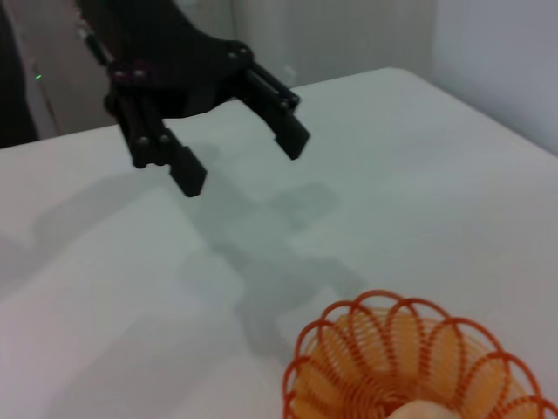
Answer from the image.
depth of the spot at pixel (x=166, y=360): 37.6 centimetres.
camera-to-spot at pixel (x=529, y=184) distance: 53.9 centimetres.
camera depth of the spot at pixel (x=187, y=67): 26.9 centimetres.
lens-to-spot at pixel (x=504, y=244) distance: 46.5 centimetres.
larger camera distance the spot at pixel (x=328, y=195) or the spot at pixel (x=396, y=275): The spot at pixel (x=328, y=195).
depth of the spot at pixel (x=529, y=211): 50.2 centimetres.
